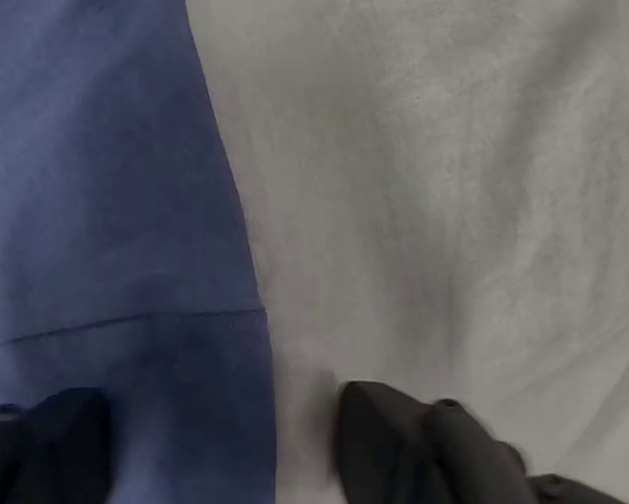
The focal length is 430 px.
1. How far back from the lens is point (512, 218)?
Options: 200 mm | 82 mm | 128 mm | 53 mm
128 mm
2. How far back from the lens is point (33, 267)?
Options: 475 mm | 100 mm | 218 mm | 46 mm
100 mm
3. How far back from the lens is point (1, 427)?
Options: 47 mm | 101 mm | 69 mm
69 mm
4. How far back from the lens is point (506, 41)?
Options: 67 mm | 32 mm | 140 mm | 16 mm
140 mm
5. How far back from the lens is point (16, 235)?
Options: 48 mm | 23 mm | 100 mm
100 mm
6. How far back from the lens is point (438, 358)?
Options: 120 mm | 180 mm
120 mm
